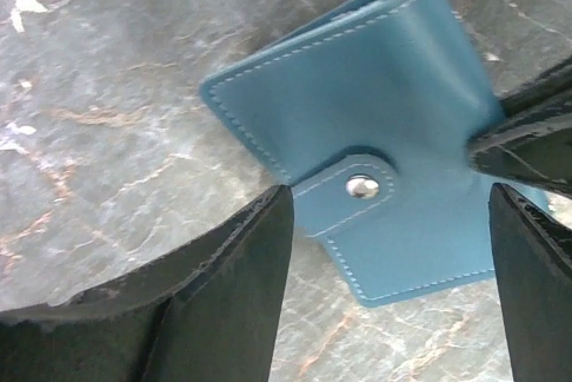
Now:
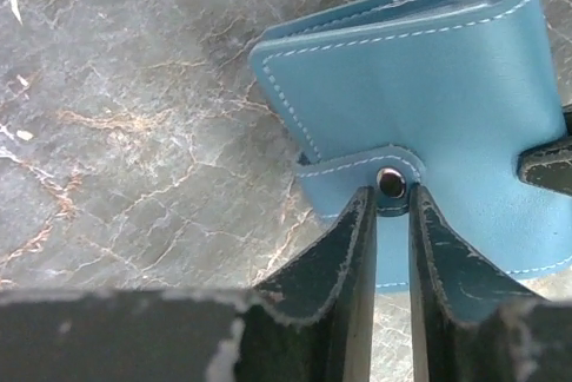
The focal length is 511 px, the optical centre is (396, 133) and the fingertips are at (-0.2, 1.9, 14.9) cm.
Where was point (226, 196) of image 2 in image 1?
[200, 186]
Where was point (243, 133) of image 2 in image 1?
[212, 128]
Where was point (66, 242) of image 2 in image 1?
[64, 224]
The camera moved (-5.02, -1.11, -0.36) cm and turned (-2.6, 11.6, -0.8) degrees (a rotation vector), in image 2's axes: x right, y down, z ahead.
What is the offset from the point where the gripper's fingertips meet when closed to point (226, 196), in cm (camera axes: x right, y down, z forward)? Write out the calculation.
Match in image 1: (200, 186)
Lens distortion: small
Corrected for the turn = (200, 186) rotated by (2.6, -11.6, 0.8) degrees = (70, 163)
Parallax in x = 70 − 226 = -156 px
Pixels from centre = 70 − 396 = -326 px
Depth = (focal length × move right − pixels from centre × move ahead) / parallax = (511 × (-5.02) − (-326) × (-0.36)) / (-156) = (-2565.22 − 117.36) / (-156) = -2682.58 / (-156) = 17.2 cm
Right of the camera = (x − centre x) × depth / focal length = (226 − 396) × 17.2 / 511 = -5.7 cm
Down from the camera = (y − centre y) × depth / focal length = (196 − 133) × 17.2 / 511 = 2.1 cm
From the fingertips = (right, down, depth) − fingertips = (-5.7, 2.1, 17.2) − (-0.2, 1.9, 14.9) = (-5.5, 0.2, 2.3) cm
Would closing now pinch that exact spot? no
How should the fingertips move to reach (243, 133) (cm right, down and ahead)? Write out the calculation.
Match in image 1: (212, 128)
Lens distortion: small
Corrected for the turn = (212, 128) rotated by (2.6, -11.6, 0.8) degrees = (84, 99)
Parallax in x = 84 − 243 = -159 px
Pixels from centre = 84 − 396 = -312 px
Depth = (focal length × move right − pixels from centre × move ahead) / parallax = (511 × (-5.02) − (-312) × (-0.36)) / (-159) = (-2565.22 − 112.32) / (-159) = -2677.54 / (-159) = 16.8 cm
Right of the camera = (x − centre x) × depth / focal length = (243 − 396) × 16.8 / 511 = -5.0 cm
Down from the camera = (y − centre y) × depth / focal length = (133 − 133) × 16.8 / 511 = 0.0 cm
From the fingertips = (right, down, depth) − fingertips = (-5.0, 0.0, 16.8) − (-0.2, 1.9, 14.9) = (-4.8, -1.9, 1.9) cm
Would closing now pinch that exact spot? no
